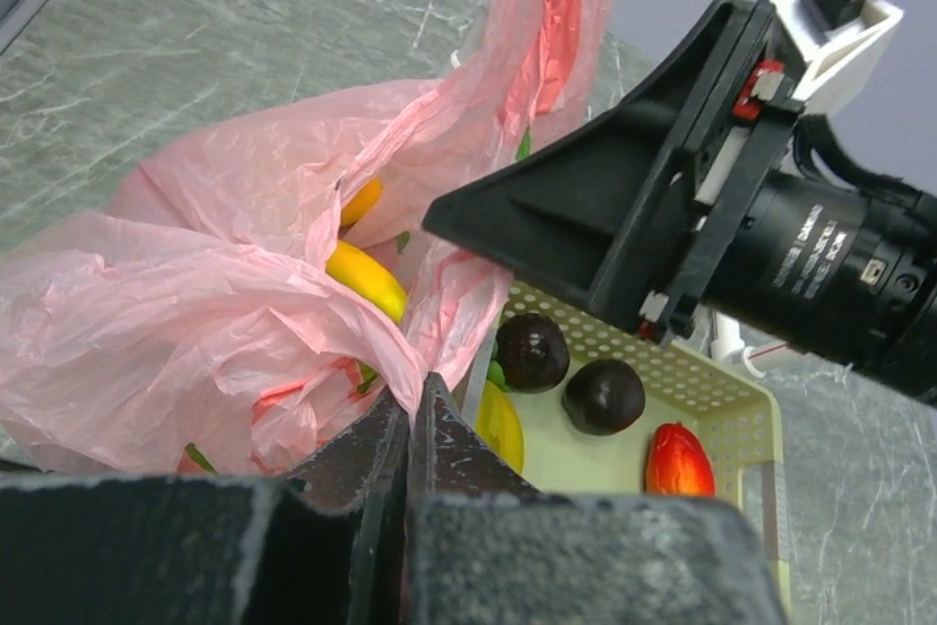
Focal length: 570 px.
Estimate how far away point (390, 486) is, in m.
0.078
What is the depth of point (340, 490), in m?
0.073
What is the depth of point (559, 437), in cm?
48.6
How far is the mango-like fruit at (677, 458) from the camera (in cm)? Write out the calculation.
Real span ≈ 5.2 cm
Edge pixels: (648, 456), (710, 461)
Span in the image = √((710 − 648)² + (461 − 456)²) = 62 px
Depth = focal length × real span ÷ span in the image = 570 × 5.2 ÷ 62 = 47.8 cm
